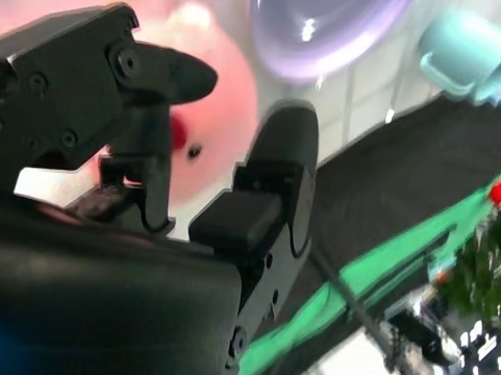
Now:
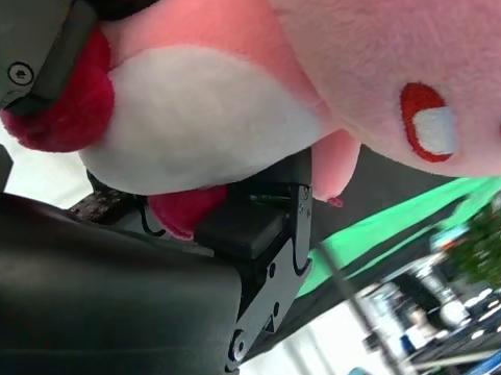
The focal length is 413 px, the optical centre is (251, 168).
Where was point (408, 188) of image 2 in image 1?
[404, 219]
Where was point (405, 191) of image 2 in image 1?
[402, 222]
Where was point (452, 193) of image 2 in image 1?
[441, 222]
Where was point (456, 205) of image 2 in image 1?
[445, 234]
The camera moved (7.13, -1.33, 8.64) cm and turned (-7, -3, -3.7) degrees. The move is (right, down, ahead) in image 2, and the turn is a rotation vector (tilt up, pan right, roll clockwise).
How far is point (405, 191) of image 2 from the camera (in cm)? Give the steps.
Match in image 1: (402, 222)
Lens distortion: small
With the camera's turn undone = (402, 222) rotated by (7, 3, 3.7) degrees = (423, 182)
Parallax in x = 423 − 405 = 18 px
Pixels from centre = 423 − 251 = 172 px
Depth = (focal length × move right − pixels from centre × move ahead) / parallax = (413 × 7.13 − 172 × 8.64) / 18 = (2944.69 − 1486.08) / 18 = 1458.61 / 18 = 81.0 cm
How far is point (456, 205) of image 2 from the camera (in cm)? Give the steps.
Match in image 1: (445, 234)
Lens distortion: small
With the camera's turn undone = (445, 234) rotated by (7, 3, 3.7) degrees = (466, 197)
Parallax in x = 466 − 456 = 10 px
Pixels from centre = 466 − 251 = 215 px
Depth = (focal length × move right − pixels from centre × move ahead) / parallax = (413 × 7.13 − 215 × 8.64) / 10 = (2944.69 − 1857.6) / 10 = 1087.09 / 10 = 108.7 cm
